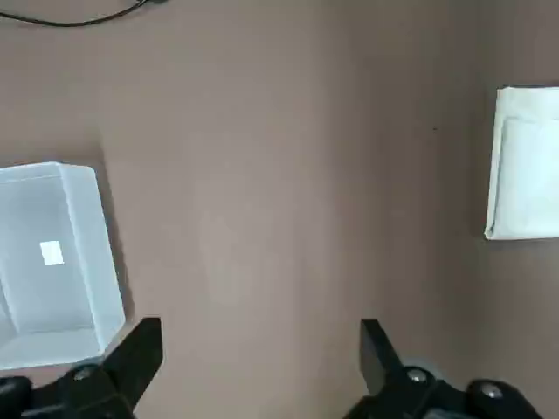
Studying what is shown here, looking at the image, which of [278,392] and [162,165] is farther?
[278,392]

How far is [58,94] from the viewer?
1.914 ft

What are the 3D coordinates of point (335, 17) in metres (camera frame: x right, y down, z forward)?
(0.090, -0.324, 0.554)

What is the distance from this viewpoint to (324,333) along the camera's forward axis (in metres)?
0.637

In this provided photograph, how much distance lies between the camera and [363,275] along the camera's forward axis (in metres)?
0.618

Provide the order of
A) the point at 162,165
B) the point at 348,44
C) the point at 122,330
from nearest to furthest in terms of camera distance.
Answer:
the point at 348,44
the point at 162,165
the point at 122,330

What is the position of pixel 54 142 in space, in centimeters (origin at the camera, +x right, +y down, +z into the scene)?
(-40.2, -12.7, 59.6)

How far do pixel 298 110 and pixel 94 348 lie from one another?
532mm

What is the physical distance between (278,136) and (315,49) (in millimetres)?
156

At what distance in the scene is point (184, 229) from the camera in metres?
0.614

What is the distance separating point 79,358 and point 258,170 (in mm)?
430

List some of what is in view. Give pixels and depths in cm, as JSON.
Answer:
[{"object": "cloth", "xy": [527, 161], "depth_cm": 57.6}]

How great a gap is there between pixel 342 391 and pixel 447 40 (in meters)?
0.658

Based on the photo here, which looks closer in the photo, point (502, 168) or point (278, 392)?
point (502, 168)

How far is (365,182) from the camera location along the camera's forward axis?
23.34 inches

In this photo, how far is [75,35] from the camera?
0.568 m

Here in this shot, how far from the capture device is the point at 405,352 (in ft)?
2.095

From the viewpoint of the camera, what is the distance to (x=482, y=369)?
0.639m
